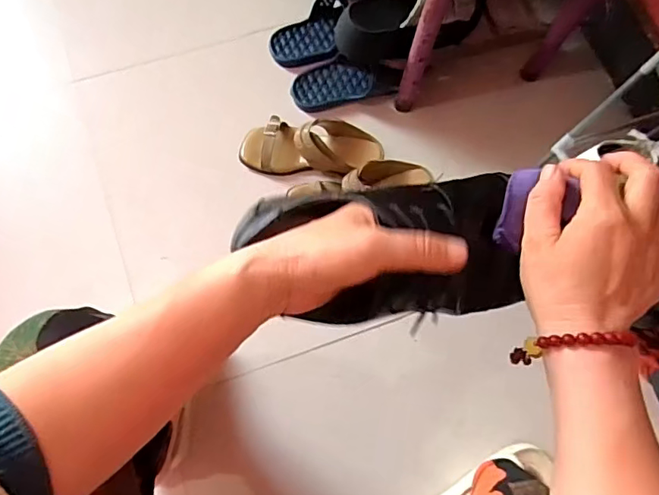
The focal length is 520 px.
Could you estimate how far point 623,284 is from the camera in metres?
0.336

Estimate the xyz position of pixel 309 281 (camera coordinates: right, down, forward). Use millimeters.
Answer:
(-12, 20, 306)

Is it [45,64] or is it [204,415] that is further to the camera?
[45,64]

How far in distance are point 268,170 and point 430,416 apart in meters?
0.474

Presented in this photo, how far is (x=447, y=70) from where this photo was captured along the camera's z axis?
0.974 metres

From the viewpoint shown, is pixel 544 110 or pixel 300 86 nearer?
pixel 300 86

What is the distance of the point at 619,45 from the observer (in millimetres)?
1012

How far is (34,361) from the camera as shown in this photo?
0.903ft

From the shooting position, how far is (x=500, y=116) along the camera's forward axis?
1082 mm

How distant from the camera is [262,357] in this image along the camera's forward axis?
81.3 cm

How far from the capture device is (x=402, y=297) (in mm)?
345

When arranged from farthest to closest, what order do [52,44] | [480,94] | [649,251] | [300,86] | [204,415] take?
[52,44], [480,94], [300,86], [204,415], [649,251]

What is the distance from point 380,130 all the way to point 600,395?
77.8 centimetres

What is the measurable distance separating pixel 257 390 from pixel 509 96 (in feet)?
2.466

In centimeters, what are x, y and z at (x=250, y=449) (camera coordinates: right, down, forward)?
(-12.1, 30.7, 78.1)

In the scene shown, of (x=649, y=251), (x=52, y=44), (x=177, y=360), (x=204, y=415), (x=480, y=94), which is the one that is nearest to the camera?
(x=177, y=360)

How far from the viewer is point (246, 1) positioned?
205.8 centimetres

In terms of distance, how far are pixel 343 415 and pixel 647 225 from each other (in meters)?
0.573

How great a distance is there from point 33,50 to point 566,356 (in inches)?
89.57

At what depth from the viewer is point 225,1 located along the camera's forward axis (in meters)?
2.052

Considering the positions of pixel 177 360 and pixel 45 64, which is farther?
pixel 45 64

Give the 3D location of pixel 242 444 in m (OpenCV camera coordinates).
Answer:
(-0.133, 0.300, 0.780)

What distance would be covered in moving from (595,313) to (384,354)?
0.516 meters
